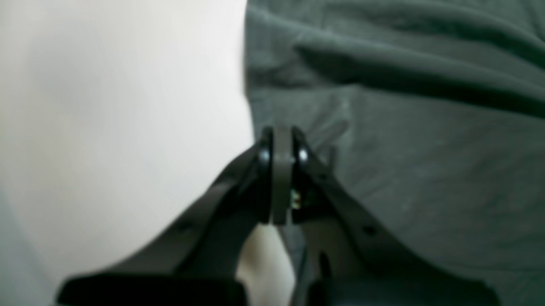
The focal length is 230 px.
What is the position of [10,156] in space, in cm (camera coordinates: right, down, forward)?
(-19.2, 0.1, 16.3)

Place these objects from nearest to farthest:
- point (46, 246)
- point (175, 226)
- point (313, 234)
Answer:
point (175, 226) < point (313, 234) < point (46, 246)

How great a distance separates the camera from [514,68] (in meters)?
0.192

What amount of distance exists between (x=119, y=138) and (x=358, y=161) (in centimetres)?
17.7

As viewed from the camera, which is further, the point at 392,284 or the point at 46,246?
the point at 46,246

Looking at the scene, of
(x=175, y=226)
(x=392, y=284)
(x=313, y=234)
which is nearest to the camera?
(x=392, y=284)

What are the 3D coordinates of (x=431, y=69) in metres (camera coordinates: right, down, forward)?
(0.115, -0.064, 0.171)

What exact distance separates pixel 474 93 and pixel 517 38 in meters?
0.068

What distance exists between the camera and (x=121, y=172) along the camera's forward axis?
16.7cm

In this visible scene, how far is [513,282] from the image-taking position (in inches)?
6.87

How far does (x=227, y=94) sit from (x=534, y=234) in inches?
10.29

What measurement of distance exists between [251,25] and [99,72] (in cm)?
12.1

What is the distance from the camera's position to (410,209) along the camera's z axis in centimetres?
17.0

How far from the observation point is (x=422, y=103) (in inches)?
7.07

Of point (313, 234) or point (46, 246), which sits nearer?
point (313, 234)

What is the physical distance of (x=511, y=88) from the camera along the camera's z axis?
18.0 cm

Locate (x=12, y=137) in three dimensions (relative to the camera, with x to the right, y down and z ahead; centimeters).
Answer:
(-19.2, -1.3, 16.4)

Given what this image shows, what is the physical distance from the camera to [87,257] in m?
0.161

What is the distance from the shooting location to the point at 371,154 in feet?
0.564

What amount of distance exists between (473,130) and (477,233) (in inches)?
3.13

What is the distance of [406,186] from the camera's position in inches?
6.70

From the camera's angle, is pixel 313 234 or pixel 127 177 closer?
pixel 313 234
